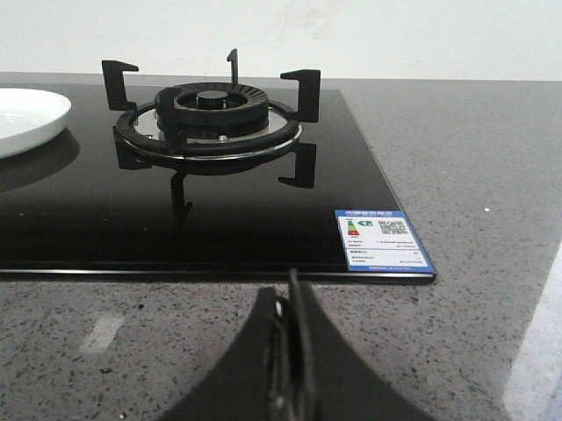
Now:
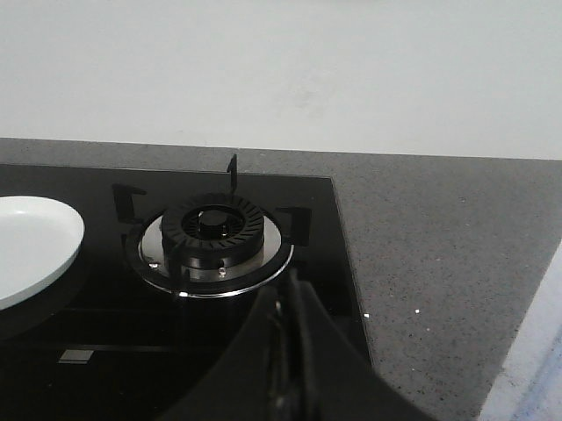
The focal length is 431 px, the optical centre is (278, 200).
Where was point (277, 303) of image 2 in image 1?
on the gripper
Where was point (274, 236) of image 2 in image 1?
[279, 120]
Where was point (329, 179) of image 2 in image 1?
[337, 91]
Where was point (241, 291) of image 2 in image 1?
[245, 155]
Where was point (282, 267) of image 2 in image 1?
[290, 141]
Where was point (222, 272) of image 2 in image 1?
[223, 139]
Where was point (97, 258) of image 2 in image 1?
[84, 136]
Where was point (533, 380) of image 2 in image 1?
out of view
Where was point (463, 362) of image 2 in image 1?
[502, 205]
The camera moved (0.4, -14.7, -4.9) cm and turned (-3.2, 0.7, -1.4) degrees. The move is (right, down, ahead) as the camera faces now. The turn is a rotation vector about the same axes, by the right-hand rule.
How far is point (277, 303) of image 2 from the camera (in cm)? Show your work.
Match in image 1: it moves with the camera, so can't triangulate
Estimated depth ≈ 10.0 cm
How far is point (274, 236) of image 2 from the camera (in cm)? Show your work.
Match in image 1: (279, 120)
Lens distortion: small
Corrected for the turn = (279, 120) rotated by (3.2, -0.7, 1.4) degrees = (276, 95)
Shift in y = 95 − 236 = -141 px
Pixels from centre = 95 − 200 = -105 px
Depth = (focal length × move down − pixels from centre × move ahead) / shift = (431 × (-14.7) − (-105) × (-4.9)) / (-141) = (-6335.7 − 514.5) / (-141) = -6850.2 / (-141) = 48.6 cm
